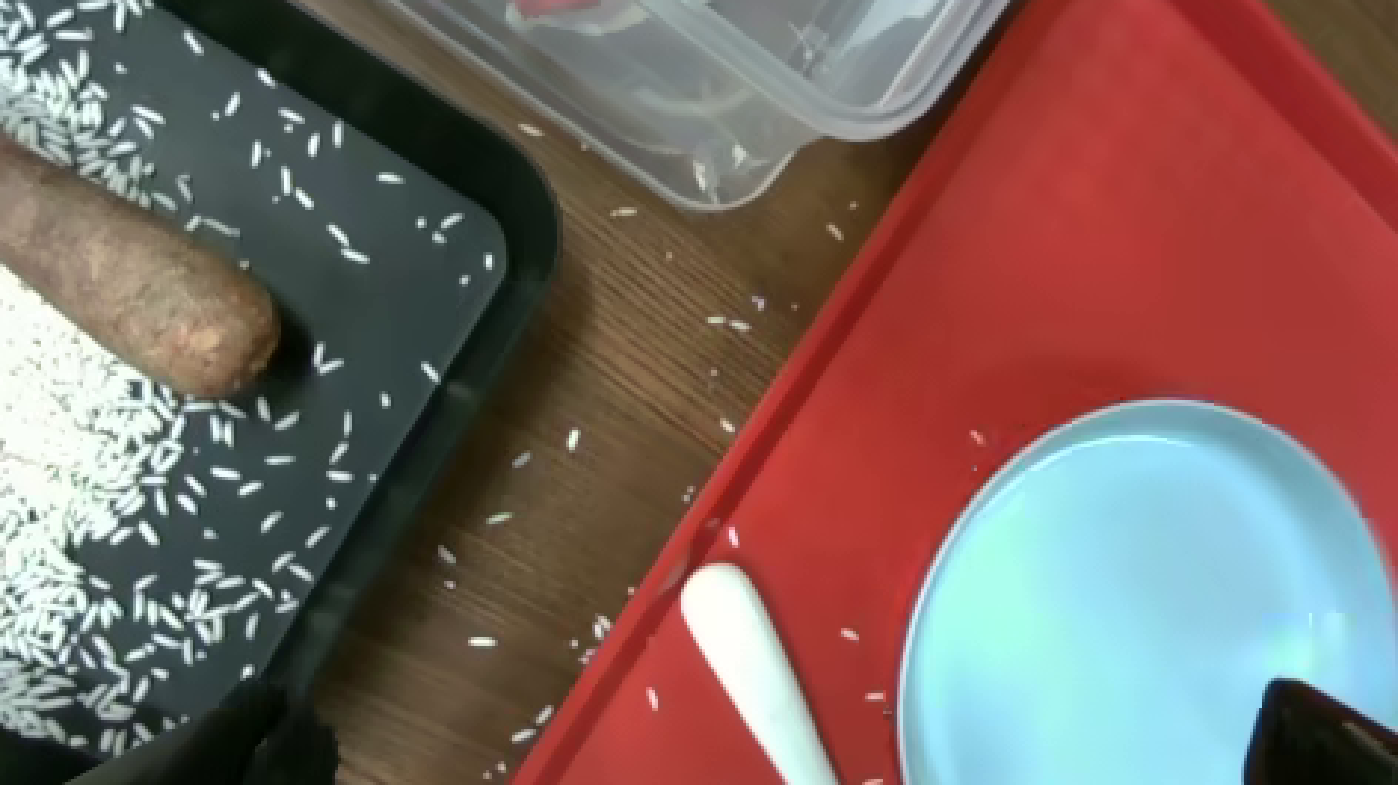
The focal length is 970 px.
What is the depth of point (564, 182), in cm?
26.8
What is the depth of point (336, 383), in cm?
24.7
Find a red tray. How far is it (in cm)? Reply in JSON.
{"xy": [830, 487], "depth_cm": 29.3}
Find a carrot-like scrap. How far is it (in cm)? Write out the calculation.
Location: (63, 223)
Edges: (11, 272), (75, 172)
Size in the image = √((75 - 11)² + (272 - 172)²) = 119 px
Physical size ≈ 2.6 cm
Depth = focal length × physical size / size in the image = 970 × 2.6 / 119 = 21.2 cm
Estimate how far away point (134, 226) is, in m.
0.216
